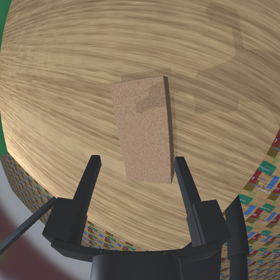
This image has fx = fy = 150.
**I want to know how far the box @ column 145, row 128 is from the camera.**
26 centimeters

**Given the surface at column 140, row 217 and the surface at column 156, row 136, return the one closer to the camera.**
The surface at column 156, row 136

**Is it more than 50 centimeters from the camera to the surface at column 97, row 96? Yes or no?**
No

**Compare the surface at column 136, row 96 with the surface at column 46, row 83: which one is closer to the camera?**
The surface at column 136, row 96

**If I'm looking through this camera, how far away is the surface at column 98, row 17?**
24 centimeters

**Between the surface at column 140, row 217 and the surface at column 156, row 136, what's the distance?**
30 centimeters

